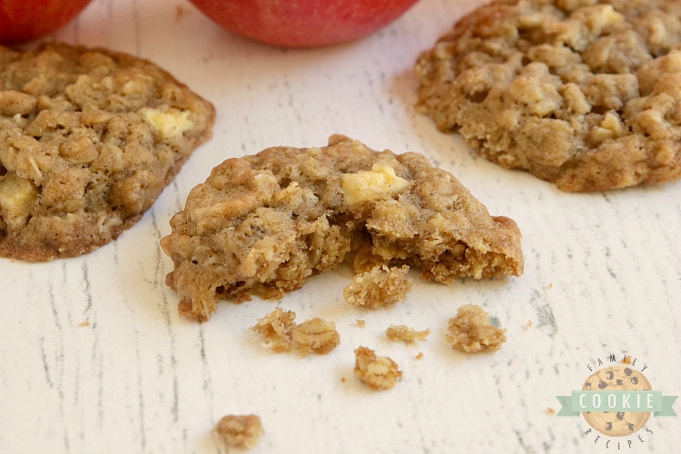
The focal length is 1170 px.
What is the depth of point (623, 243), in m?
0.252
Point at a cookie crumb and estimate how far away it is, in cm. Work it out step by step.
Position in the image: (296, 333)
Edges: (253, 326), (340, 340)
Span in pixels = √((340 − 253)² + (340 − 326)²) = 88 px
Real span ≈ 1.7 cm
Distance from the camera = focal length × real span / span in pixels = 1170 × 1.7 / 88 = 22.6 cm
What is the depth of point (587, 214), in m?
0.259
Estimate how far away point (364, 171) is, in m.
0.245
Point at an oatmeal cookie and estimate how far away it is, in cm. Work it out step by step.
Position in the image: (327, 222)
Edges: (161, 241), (509, 220)
Span in pixels = √((509 − 161)² + (241 − 220)²) = 349 px
Real span ≈ 7.2 cm
Distance from the camera = focal length × real span / span in pixels = 1170 × 7.2 / 349 = 24.1 cm
